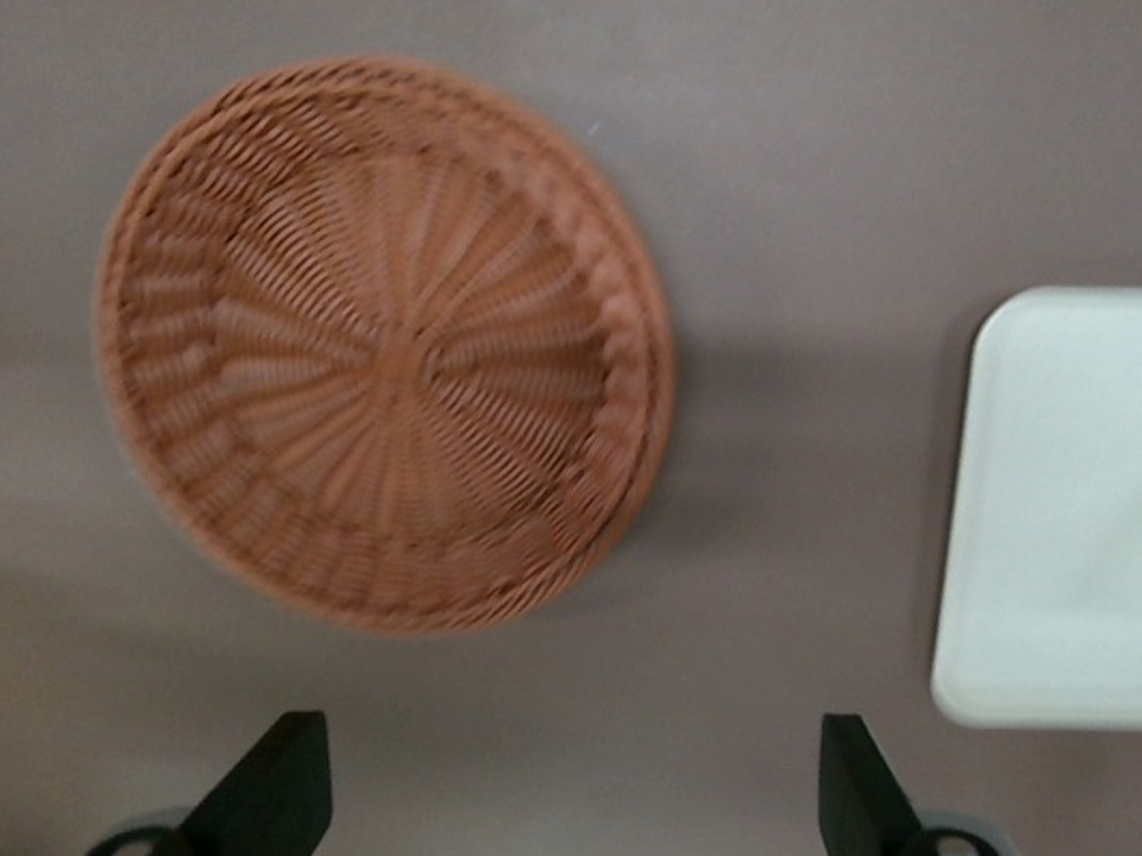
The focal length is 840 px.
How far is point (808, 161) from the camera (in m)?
0.432
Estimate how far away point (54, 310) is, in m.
0.469
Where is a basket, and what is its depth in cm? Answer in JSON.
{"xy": [378, 342], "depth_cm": 45.4}
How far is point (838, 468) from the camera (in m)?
0.481
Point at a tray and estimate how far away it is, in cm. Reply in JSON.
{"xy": [1067, 533], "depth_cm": 48.7}
